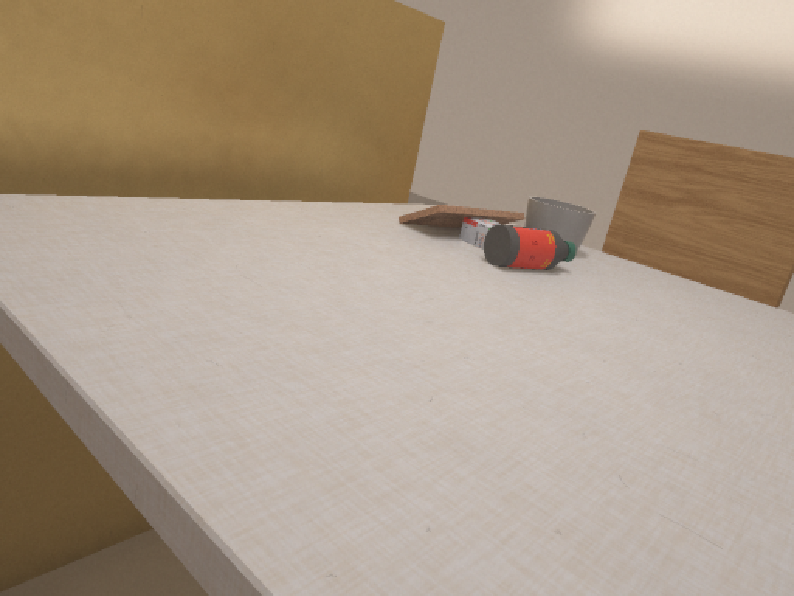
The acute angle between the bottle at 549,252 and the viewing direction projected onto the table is 59°.
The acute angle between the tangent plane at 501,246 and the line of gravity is 0°.
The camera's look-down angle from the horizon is 18°.
